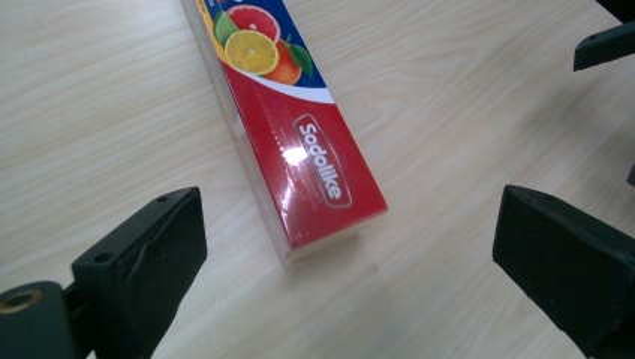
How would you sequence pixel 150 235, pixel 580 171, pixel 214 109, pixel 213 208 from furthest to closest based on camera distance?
pixel 580 171
pixel 214 109
pixel 213 208
pixel 150 235

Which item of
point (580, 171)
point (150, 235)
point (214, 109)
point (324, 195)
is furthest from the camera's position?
point (580, 171)

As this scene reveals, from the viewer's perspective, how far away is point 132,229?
2.76 inches

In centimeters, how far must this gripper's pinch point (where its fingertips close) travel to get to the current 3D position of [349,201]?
4.3

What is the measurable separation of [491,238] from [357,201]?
123 millimetres

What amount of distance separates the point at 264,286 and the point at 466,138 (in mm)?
184

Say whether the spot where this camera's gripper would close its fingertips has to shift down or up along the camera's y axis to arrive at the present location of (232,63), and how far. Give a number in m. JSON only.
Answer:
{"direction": "up", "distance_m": 0.069}

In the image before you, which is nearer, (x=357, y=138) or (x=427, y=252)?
(x=427, y=252)

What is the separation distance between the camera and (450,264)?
0.688 ft

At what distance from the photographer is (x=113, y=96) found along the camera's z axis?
8.30 inches

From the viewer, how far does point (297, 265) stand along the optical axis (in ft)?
0.633

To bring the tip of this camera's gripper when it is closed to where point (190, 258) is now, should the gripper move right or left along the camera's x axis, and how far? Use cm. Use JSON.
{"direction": "left", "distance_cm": 4.3}

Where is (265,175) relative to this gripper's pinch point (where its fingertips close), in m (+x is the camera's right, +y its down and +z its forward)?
(-0.034, -0.009, 0.040)

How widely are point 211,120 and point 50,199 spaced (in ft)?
0.333

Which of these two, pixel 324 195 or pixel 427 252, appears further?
pixel 427 252

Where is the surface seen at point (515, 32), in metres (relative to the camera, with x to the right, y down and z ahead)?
(0.188, -0.140, 0.305)

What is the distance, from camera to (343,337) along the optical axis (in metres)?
0.183

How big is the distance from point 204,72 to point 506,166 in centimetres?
23.5

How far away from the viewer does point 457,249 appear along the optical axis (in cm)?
21.5

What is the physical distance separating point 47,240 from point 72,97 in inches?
3.58

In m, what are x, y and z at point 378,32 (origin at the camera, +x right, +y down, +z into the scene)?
(0.051, -0.126, 0.275)

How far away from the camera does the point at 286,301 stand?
0.184 meters

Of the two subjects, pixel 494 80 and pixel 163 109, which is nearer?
pixel 163 109

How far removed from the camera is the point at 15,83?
202mm

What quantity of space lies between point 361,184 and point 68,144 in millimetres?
177

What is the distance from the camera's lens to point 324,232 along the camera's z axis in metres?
0.149

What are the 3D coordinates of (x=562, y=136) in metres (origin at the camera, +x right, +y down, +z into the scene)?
(0.203, -0.036, 0.267)
